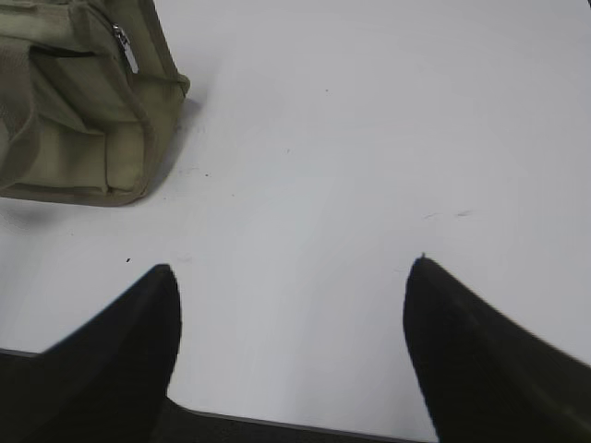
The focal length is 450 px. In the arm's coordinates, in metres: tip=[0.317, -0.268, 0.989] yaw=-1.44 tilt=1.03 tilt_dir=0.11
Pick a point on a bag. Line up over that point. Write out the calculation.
Bag: at (83, 138)
Going straight down, the gripper lands at: (278, 438)
Gap right in the picture ≈ -0.169 m
Gap up in the picture ≈ 0.224 m
Picture right, in the arm's axes = (cos(yaw), sin(yaw)) = (cos(-1.44), sin(-1.44)) = (0.130, -0.991)
Picture up, in the arm's axes = (-sin(yaw), cos(yaw)) = (0.991, 0.130)
Move = gap right · picture right + gap up · picture up = -0.169 · (0.130, -0.991) + 0.224 · (0.991, 0.130) = (0.200, 0.197) m
New position = tip + move = (0.317, -0.268) + (0.200, 0.197) = (0.517, -0.071) m
Distance to move = √(0.200² + 0.197²) = 0.281 m
Lined up before the move (within 0.02 m)? 0.281 ≥ 0.02, so no
